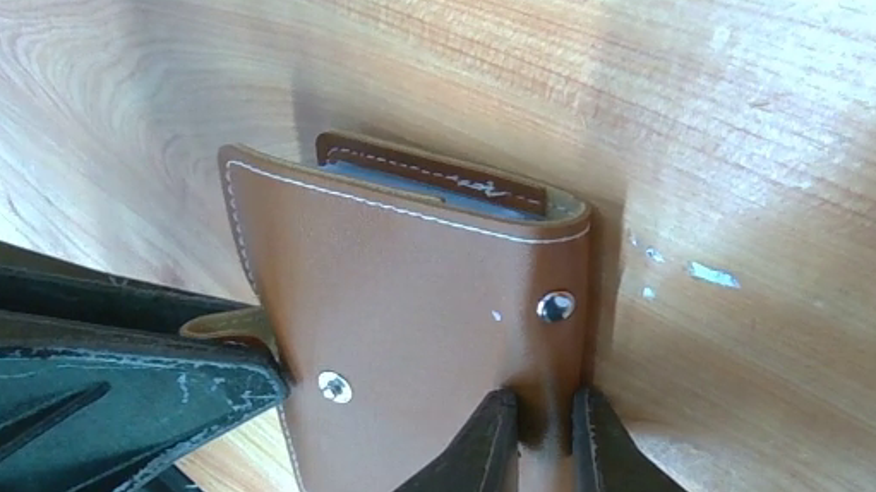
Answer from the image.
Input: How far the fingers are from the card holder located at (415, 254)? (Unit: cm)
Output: 3.7 centimetres
